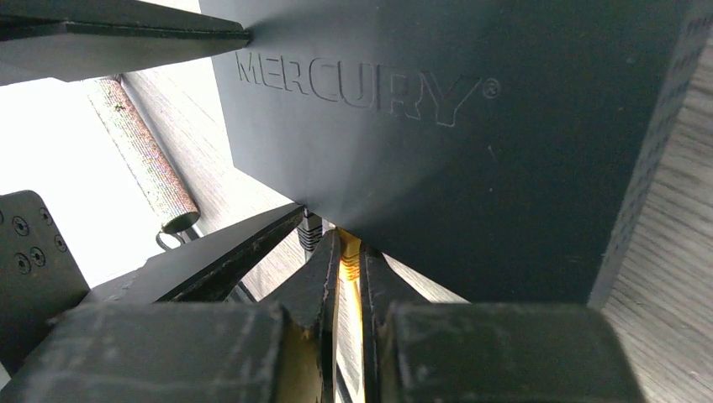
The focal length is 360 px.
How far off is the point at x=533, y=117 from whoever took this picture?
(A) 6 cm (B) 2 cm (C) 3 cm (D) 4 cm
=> (A) 6 cm
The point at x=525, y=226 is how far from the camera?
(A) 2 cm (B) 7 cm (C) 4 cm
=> (B) 7 cm
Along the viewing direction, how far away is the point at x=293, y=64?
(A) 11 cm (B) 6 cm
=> (A) 11 cm
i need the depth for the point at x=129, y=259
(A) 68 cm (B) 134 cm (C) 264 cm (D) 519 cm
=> (A) 68 cm
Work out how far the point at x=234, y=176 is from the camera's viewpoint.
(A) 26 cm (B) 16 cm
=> (A) 26 cm
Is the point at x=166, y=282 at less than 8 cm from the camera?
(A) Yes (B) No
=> (B) No
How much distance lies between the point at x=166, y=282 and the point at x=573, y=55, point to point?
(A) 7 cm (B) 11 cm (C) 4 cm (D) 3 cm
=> (B) 11 cm
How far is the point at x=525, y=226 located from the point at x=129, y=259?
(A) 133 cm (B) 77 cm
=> (B) 77 cm
